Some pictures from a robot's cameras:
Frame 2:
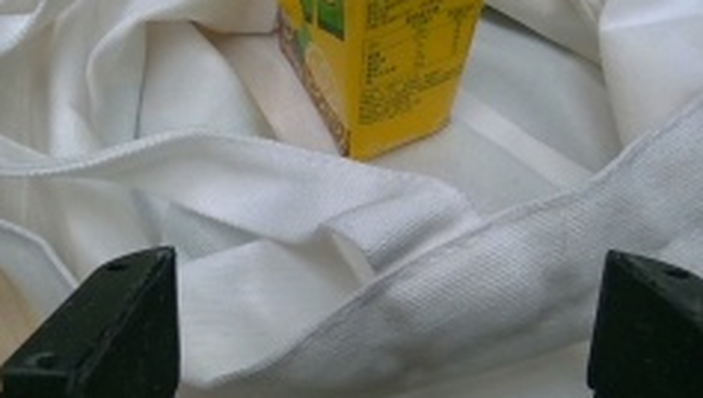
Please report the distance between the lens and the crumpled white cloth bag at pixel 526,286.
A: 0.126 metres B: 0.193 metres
A
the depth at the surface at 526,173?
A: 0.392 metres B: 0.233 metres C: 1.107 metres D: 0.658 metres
B
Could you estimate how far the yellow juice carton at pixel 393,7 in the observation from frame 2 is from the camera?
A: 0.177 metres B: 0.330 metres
A
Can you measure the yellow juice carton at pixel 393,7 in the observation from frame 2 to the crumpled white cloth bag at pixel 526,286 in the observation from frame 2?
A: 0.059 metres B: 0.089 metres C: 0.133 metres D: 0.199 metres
B
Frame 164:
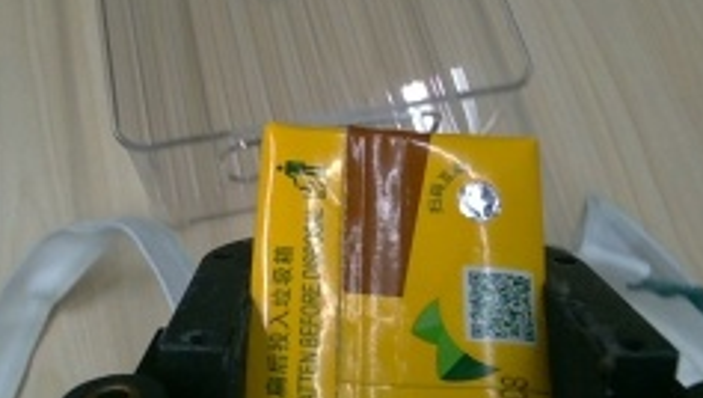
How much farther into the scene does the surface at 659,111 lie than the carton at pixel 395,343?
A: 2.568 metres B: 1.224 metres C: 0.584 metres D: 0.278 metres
D
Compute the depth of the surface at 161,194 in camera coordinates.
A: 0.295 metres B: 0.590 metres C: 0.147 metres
A
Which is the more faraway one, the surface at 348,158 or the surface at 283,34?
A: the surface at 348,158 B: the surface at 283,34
B
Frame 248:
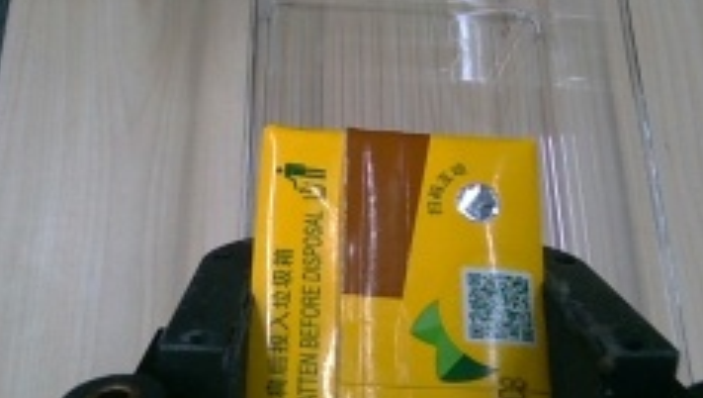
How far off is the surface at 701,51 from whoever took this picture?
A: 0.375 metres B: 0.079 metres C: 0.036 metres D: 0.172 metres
A
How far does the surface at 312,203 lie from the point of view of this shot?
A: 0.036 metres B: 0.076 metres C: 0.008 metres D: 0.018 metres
B
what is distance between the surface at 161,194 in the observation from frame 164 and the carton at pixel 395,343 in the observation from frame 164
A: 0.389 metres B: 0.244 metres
B
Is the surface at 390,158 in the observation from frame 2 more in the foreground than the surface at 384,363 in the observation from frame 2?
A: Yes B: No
B
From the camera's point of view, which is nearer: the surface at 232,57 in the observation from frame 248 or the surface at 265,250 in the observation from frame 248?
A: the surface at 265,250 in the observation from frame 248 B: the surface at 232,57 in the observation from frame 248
A
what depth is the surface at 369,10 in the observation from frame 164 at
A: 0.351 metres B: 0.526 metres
A
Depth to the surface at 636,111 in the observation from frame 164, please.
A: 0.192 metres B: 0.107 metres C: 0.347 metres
C
